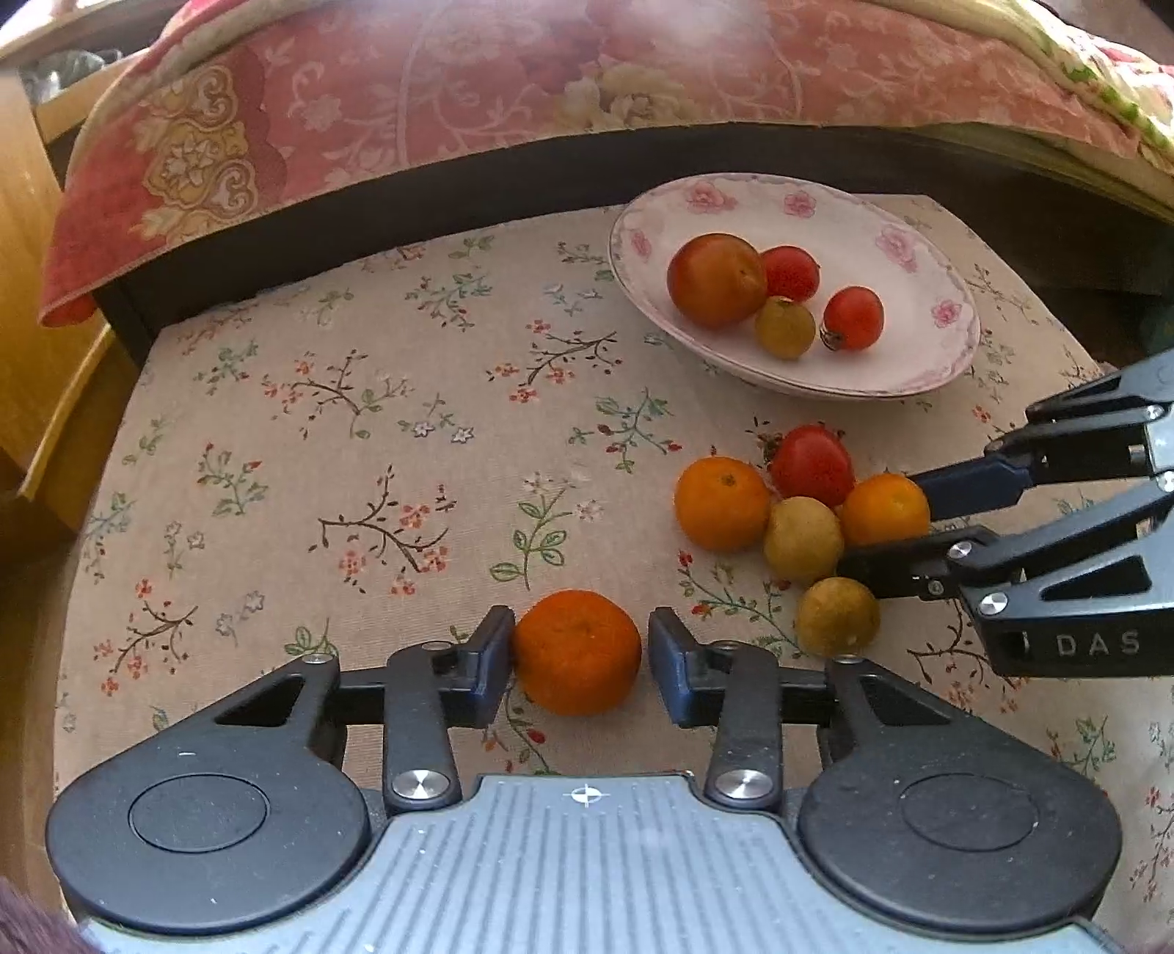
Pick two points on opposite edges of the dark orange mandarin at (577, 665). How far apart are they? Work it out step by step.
Physical size: about 3.3 cm
Endpoints: (577, 589), (577, 716)
Apparent size = 716 - 589 = 127 px
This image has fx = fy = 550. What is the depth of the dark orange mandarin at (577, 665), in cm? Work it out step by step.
Distance from the camera = focal length * physical size / apparent size = 550 * 3.3 / 127 = 14.3 cm
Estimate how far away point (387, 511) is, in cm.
19.4
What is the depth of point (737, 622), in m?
0.167
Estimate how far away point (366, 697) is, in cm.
8.9
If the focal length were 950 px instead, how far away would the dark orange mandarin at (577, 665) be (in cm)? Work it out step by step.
Distance from the camera = focal length * physical size / apparent size = 950 * 3.3 / 127 = 24.7 cm
